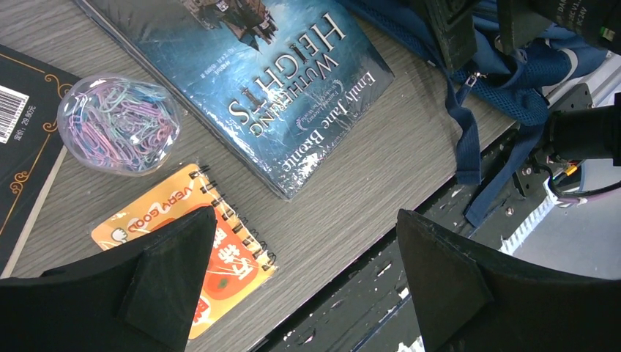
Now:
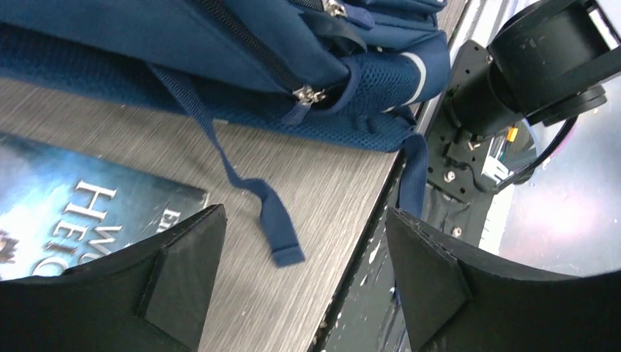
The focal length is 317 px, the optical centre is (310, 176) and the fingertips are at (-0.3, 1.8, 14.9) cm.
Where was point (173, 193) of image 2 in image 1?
[377, 62]
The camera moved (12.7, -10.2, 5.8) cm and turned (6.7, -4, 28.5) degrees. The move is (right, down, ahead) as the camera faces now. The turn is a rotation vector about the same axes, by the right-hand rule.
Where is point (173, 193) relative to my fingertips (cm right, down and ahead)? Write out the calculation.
Match in image 1: (377, 62)
Lens distortion: small
Corrected for the turn = (377, 62) rotated by (-6.7, 4, -28.5) degrees = (344, 77)
Disparity in x = 344 - 173 = 171 px
Pixels from centre = 344 - 310 = 34 px
Depth = (focal length × move right - pixels from centre × move ahead) / disparity = (317 × 12.7 - 34 × 5.8) / 171 = (4025.9 - 197.2) / 171 = 3828.7 / 171 = 22.4 cm
Right of the camera = (x - centre x) × depth / focal length = (173 - 310) × 22.4 / 317 = -9.7 cm
Down from the camera = (y - centre y) × depth / focal length = (193 - 176) × 22.4 / 317 = 1.2 cm
Offset = (right, down, depth) - fingertips = (-9.7, 1.2, 22.4) - (-0.3, 1.8, 14.9) = (-9.4, -0.6, 7.5) cm
Would closing now pinch that exact spot? no
